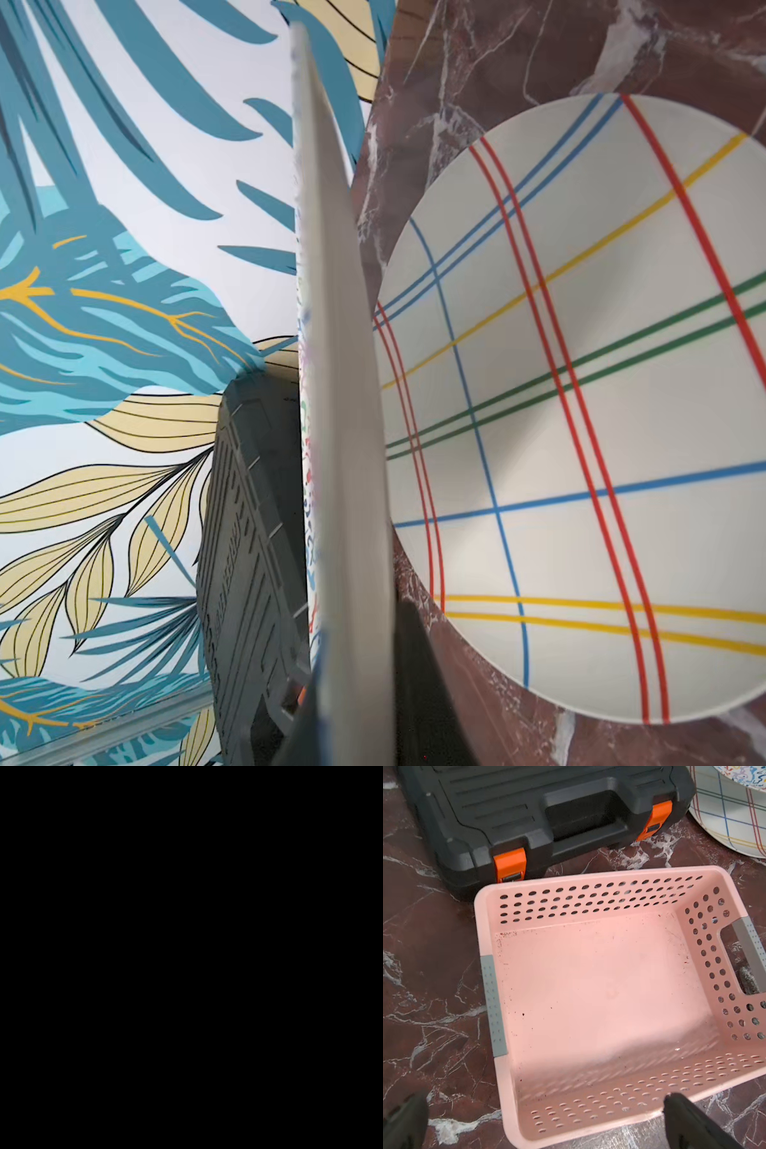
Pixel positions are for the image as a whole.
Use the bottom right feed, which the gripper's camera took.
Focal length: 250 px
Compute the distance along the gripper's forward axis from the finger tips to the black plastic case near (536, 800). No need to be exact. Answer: 27cm
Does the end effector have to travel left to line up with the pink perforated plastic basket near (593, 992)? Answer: No
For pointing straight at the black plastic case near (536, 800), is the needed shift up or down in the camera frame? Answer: Up
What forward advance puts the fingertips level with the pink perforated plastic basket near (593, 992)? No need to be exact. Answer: 20cm
